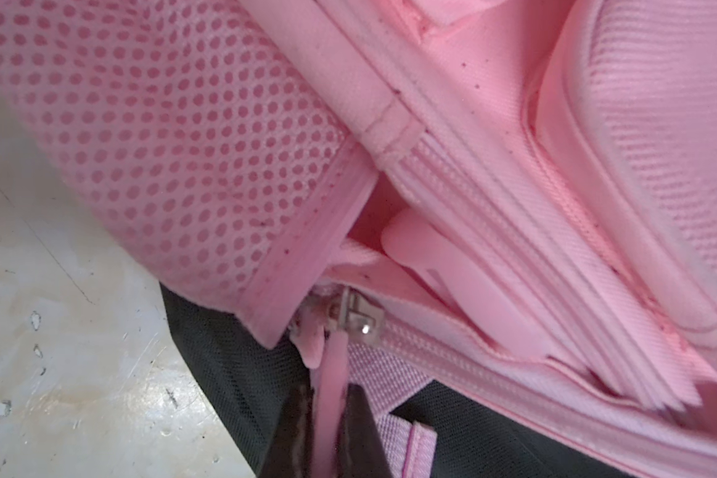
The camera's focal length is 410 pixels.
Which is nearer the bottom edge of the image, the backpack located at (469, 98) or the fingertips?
the fingertips
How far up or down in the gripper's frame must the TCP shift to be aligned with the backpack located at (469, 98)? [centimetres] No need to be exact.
6 centimetres up
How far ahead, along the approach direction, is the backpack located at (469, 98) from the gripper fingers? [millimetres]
roughly 26 millimetres
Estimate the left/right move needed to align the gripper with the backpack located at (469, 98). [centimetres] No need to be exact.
3 centimetres right
